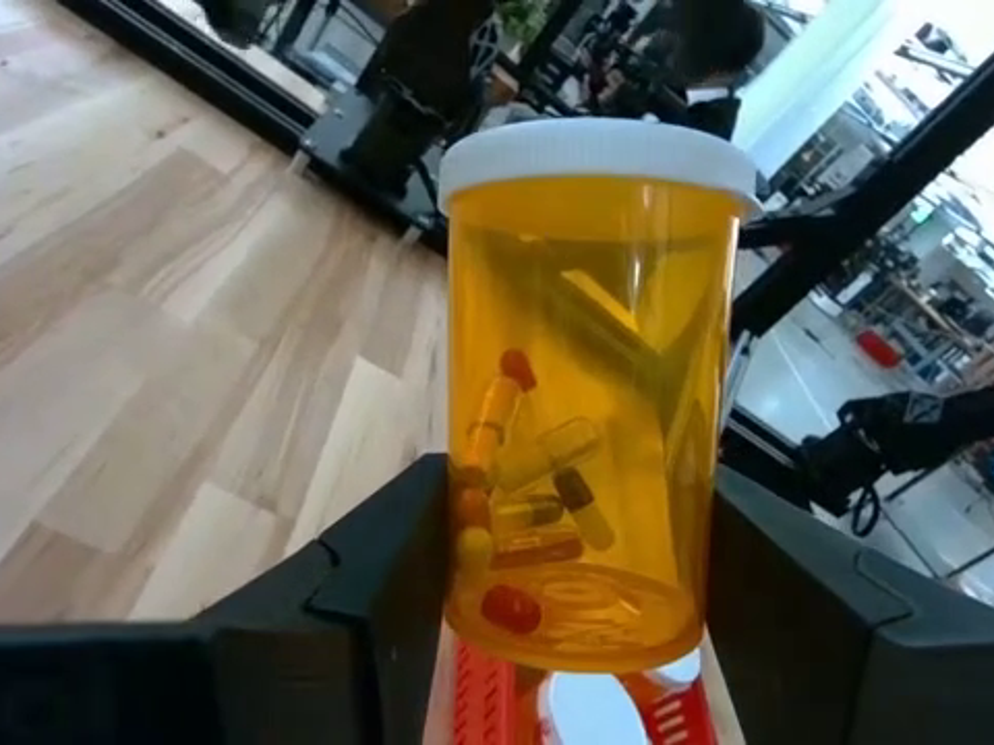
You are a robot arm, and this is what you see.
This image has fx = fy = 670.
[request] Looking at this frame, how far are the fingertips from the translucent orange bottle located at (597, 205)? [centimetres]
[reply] Distance is 4.9 centimetres.
